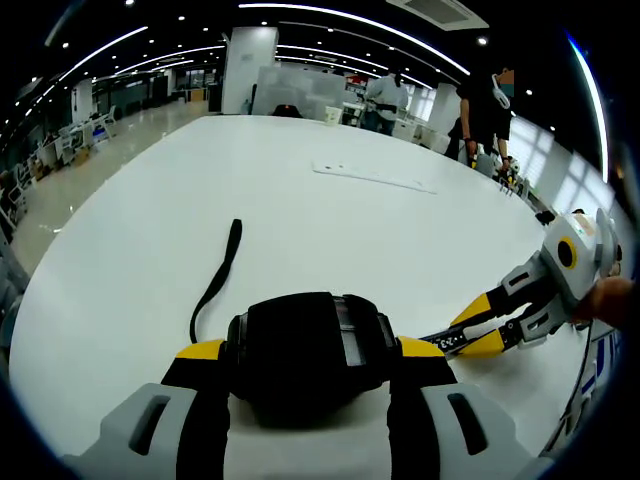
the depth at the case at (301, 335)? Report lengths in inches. 2.9
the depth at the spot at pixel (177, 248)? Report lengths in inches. 8.1
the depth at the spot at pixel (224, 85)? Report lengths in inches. 128.3
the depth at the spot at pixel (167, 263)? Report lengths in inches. 7.4
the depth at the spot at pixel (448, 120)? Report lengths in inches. 161.8
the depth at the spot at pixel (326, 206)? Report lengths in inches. 12.3
